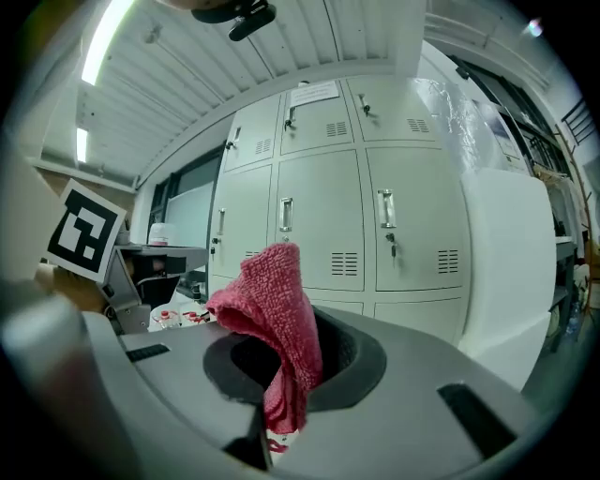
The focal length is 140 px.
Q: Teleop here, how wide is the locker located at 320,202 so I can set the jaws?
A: Approximately 250 millimeters
